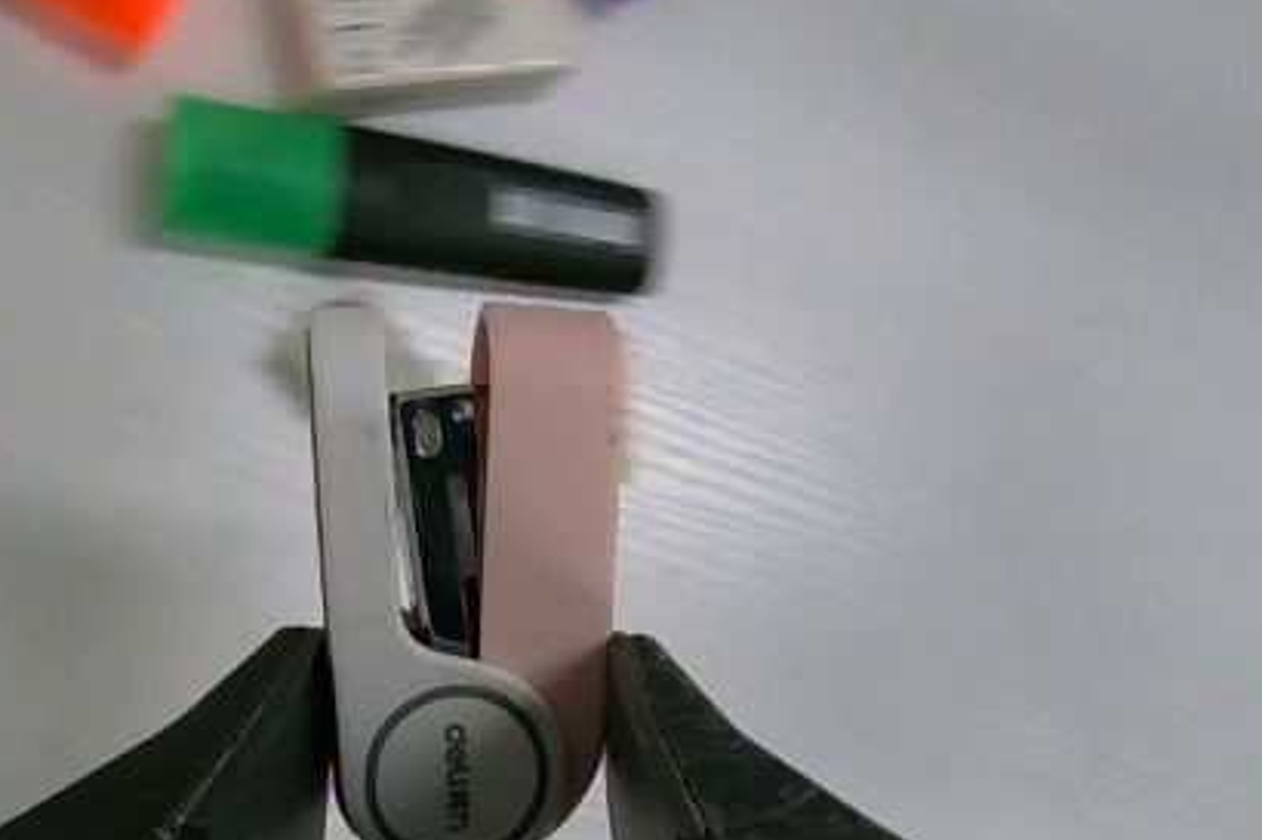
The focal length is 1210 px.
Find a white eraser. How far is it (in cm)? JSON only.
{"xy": [401, 23], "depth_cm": 23.9}
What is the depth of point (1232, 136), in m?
0.34
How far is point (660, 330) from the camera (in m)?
0.27
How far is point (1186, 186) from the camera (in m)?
0.33
